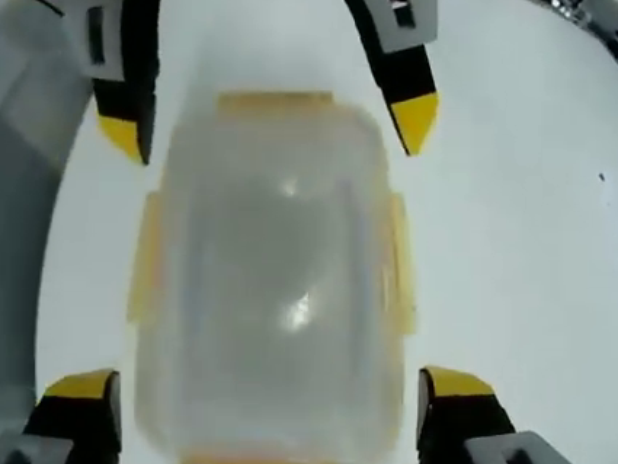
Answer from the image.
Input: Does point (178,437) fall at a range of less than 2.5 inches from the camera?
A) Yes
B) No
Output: B
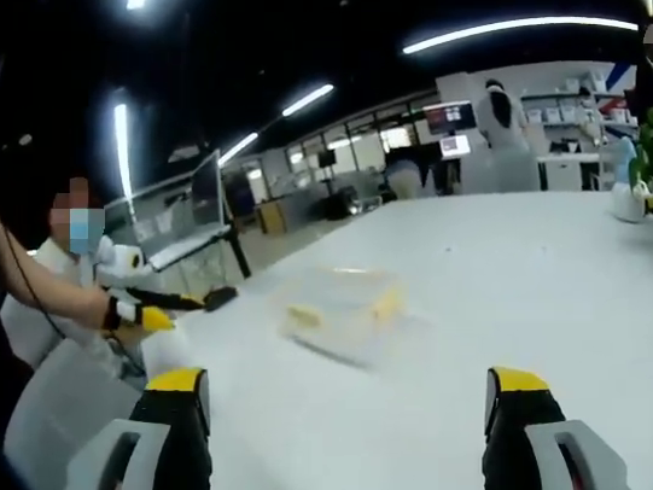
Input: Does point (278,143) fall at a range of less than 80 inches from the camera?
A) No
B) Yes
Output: A
